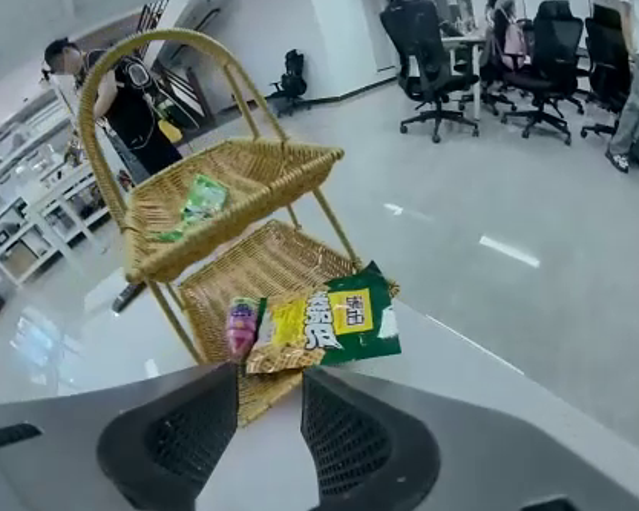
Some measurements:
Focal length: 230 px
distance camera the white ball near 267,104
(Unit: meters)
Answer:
not visible
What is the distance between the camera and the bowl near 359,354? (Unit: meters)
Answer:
not in the image
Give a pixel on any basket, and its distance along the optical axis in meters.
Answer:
235,168, 0.25 m
